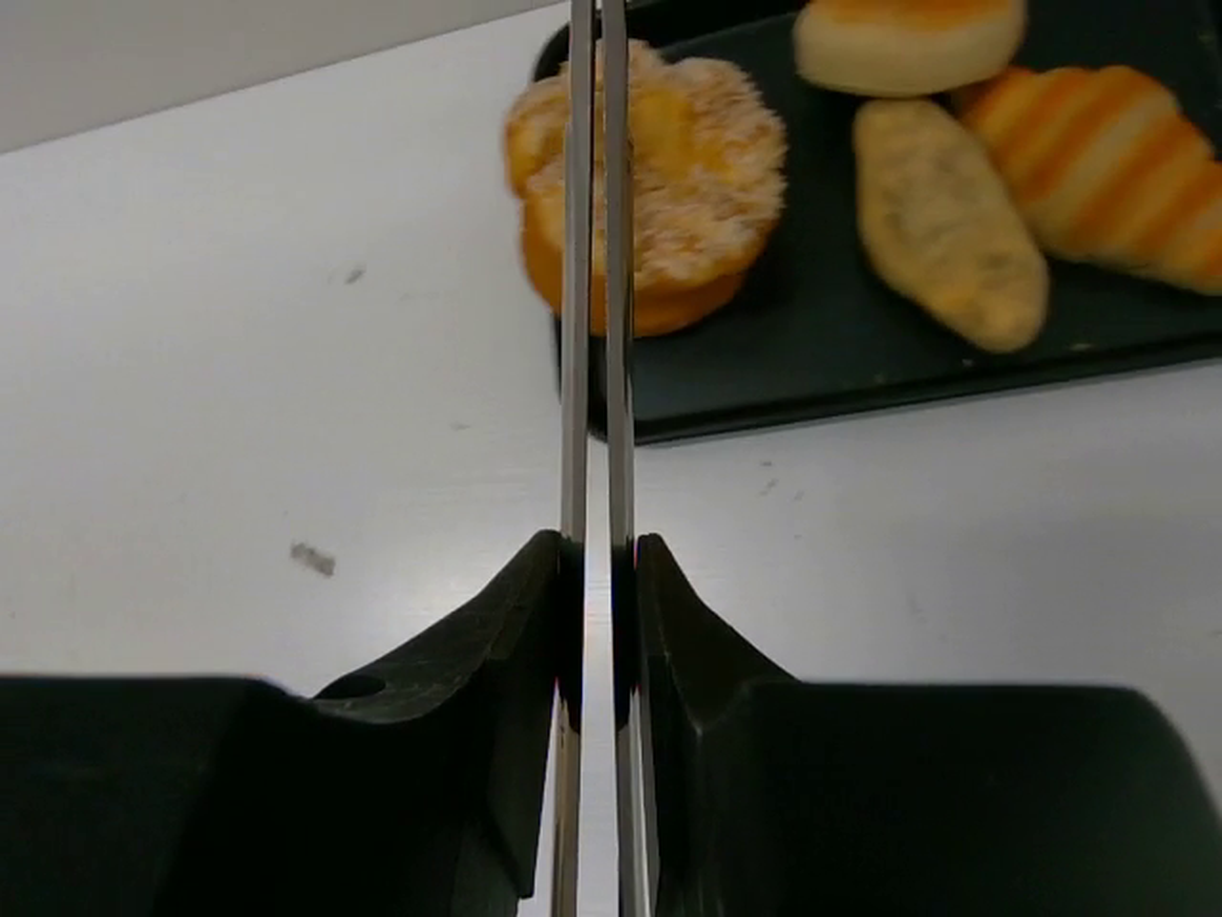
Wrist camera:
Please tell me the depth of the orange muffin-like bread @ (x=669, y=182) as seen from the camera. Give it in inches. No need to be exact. 12 inches
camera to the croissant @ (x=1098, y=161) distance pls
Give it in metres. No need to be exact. 0.31 metres
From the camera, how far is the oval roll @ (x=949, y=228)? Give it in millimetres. 326 millimetres
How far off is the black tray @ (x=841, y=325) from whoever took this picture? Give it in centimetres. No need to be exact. 37 centimetres
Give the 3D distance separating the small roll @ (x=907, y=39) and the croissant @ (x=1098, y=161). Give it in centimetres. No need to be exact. 10 centimetres
